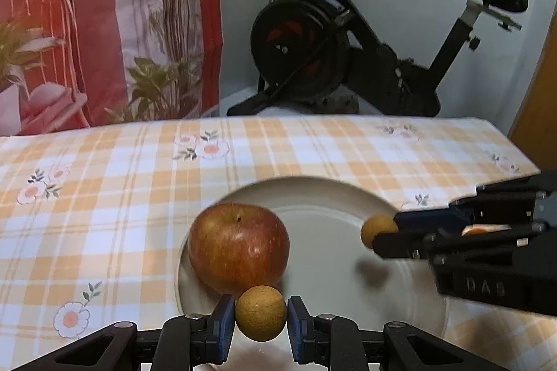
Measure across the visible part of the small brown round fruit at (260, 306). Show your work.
Real size ≈ 2.6 cm
Edges: (260, 285), (260, 341)
Size in the image = 341 − 285 = 56 px
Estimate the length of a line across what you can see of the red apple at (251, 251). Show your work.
Real size ≈ 6.3 cm
Edges: (187, 243), (288, 256)
Size in the image = √((288 − 187)² + (256 − 243)²) = 102 px
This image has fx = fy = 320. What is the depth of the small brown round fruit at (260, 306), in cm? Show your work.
Distance = focal length × real size / size in the image = 320 × 2.6 / 56 = 14.9 cm
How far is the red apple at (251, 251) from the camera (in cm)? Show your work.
Distance = focal length × real size / size in the image = 320 × 6.3 / 102 = 19.8 cm
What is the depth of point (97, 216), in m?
0.273
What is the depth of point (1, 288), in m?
0.210
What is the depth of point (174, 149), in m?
0.350
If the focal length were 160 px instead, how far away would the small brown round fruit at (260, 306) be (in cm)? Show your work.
Distance = focal length × real size / size in the image = 160 × 2.6 / 56 = 7.4 cm
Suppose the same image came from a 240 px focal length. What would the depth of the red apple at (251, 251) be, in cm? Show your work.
Distance = focal length × real size / size in the image = 240 × 6.3 / 102 = 14.8 cm
